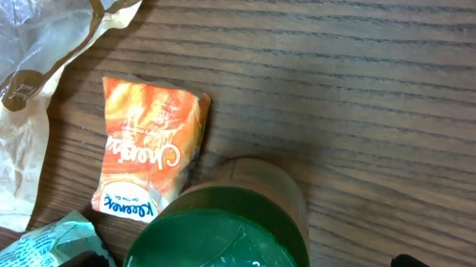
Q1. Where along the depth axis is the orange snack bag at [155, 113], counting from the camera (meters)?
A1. ~0.154 meters

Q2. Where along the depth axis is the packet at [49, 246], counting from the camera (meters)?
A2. ~0.166 meters

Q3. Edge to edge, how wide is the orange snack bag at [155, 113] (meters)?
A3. ~0.045 meters

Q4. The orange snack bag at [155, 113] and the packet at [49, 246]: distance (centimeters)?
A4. ~9.4 centimeters

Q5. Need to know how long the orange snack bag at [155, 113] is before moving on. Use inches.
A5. ~2.8 inches

